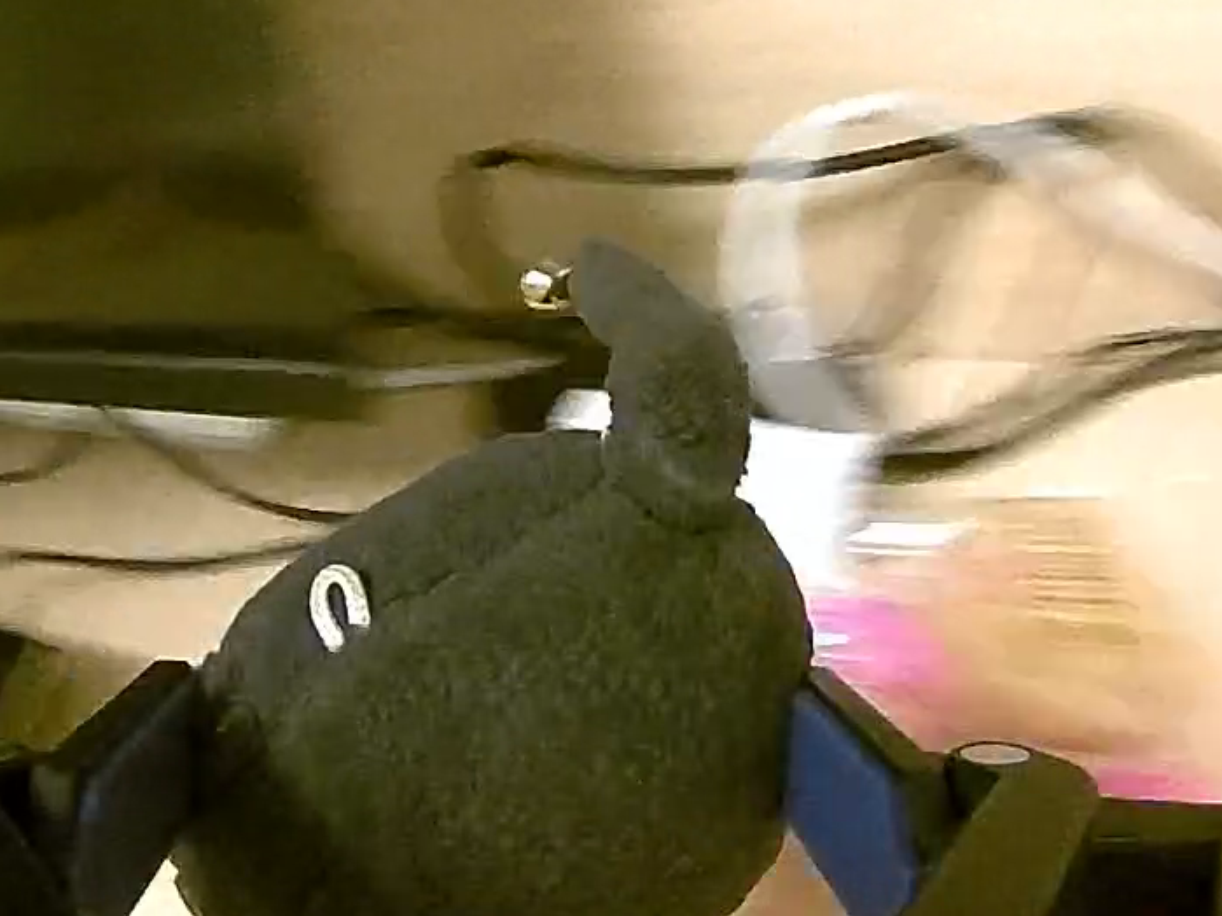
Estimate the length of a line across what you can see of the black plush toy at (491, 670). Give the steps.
Actual size: about 5.5 cm
Edges: (342, 525), (736, 907)
Size in the image = sqrt((736 - 342)^2 + (907 - 525)^2) = 549 px
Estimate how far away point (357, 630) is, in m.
0.120
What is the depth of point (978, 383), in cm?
40.5
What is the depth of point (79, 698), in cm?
43.3
